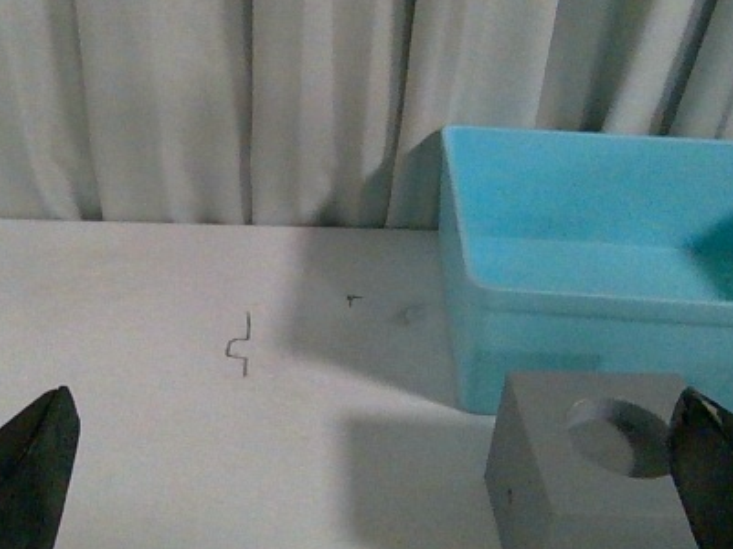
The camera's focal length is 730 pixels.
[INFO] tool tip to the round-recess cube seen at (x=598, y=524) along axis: 12.7 cm
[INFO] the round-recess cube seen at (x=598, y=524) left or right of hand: Right
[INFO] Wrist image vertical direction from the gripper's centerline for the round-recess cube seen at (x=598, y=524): Down
